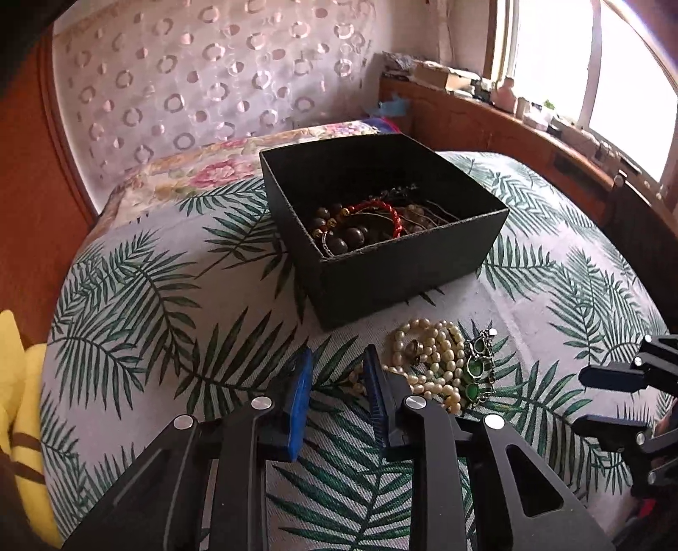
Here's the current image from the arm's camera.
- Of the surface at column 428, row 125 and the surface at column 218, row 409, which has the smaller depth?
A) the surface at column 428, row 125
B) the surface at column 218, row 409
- B) the surface at column 218, row 409
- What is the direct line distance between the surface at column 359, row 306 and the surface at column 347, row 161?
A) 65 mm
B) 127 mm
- B) 127 mm
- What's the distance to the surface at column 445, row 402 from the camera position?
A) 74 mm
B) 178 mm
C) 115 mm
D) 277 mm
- C) 115 mm
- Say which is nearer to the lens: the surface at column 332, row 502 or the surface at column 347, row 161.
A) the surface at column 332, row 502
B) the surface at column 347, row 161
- A) the surface at column 332, row 502
